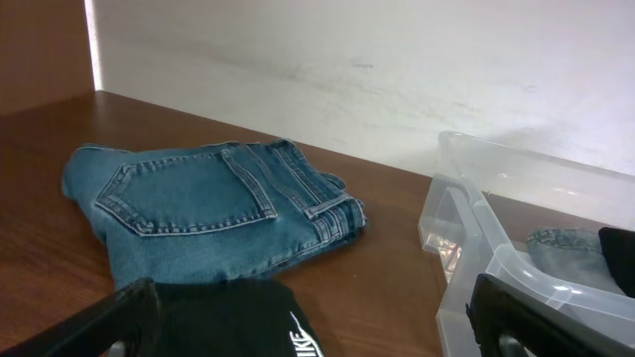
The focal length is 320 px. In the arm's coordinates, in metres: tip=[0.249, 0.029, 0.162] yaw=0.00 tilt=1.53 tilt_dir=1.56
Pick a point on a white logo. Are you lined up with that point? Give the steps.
White logo: at (299, 337)
Spot straight below the gripper: below the picture
Error right in the picture ≈ 0.016 m
Error up in the picture ≈ 0.086 m
Picture right, in the arm's axes = (cos(yaw), sin(yaw)) = (cos(0.00), sin(0.00)) = (1.000, 0.000)
Picture up, in the arm's axes = (-sin(yaw), cos(yaw)) = (0.000, 1.000)
Move = error right * picture right + error up * picture up = 0.016 * (1.000, 0.000) + 0.086 * (0.000, 1.000) = (0.016, 0.086) m
Target = tip + move = (0.249, 0.029) + (0.016, 0.086) = (0.265, 0.115) m
Length of the move = sqrt(0.016^2 + 0.086^2) = 0.087 m
Lined up (within 0.02 m)? 0.087 >= 0.02, so no
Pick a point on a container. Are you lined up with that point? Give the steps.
Container: at (508, 191)
Spot straight below the gripper: below the picture
Error right in the picture ≈ 0.276 m
Error up in the picture ≈ 0.299 m
Picture right, in the arm's axes = (cos(yaw), sin(yaw)) = (cos(0.00), sin(0.00)) = (1.000, 0.000)
Picture up, in the arm's axes = (-sin(yaw), cos(yaw)) = (0.000, 1.000)
Move = error right * picture right + error up * picture up = 0.276 * (1.000, 0.000) + 0.299 * (0.000, 1.000) = (0.276, 0.299) m
Target = tip + move = (0.249, 0.029) + (0.276, 0.299) = (0.525, 0.328) m
Length of the move = sqrt(0.276^2 + 0.299^2) = 0.407 m
Lined up (within 0.02 m)? 0.407 >= 0.02, so no
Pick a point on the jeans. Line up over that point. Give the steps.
Jeans: at (212, 213)
Spot straight below the gripper: below the picture
Error right in the picture ≈ -0.079 m
Error up in the picture ≈ 0.190 m
Picture right, in the arm's axes = (cos(yaw), sin(yaw)) = (cos(0.00), sin(0.00)) = (1.000, 0.000)
Picture up, in the arm's axes = (-sin(yaw), cos(yaw)) = (0.000, 1.000)
Move = error right * picture right + error up * picture up = -0.079 * (1.000, 0.000) + 0.190 * (0.000, 1.000) = (-0.079, 0.190) m
Target = tip + move = (0.249, 0.029) + (-0.079, 0.190) = (0.170, 0.219) m
Length of the move = sqrt((-0.079)^2 + 0.190^2) = 0.206 m
Lined up before moving (within 0.02 m)? 0.206 >= 0.02, so no
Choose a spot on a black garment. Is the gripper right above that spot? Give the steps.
Black garment: at (616, 238)
Spot straight below the gripper: below the picture
Error right in the picture ≈ 0.365 m
Error up in the picture ≈ 0.221 m
Picture right, in the arm's axes = (cos(yaw), sin(yaw)) = (cos(0.00), sin(0.00)) = (1.000, 0.000)
Picture up, in the arm's axes = (-sin(yaw), cos(yaw)) = (0.000, 1.000)
Move = error right * picture right + error up * picture up = 0.365 * (1.000, 0.000) + 0.221 * (0.000, 1.000) = (0.365, 0.221) m
Target = tip + move = (0.249, 0.029) + (0.365, 0.221) = (0.614, 0.250) m
Length of the move = sqrt(0.365^2 + 0.221^2) = 0.427 m
Lined up (within 0.02 m)? 0.427 >= 0.02, so no
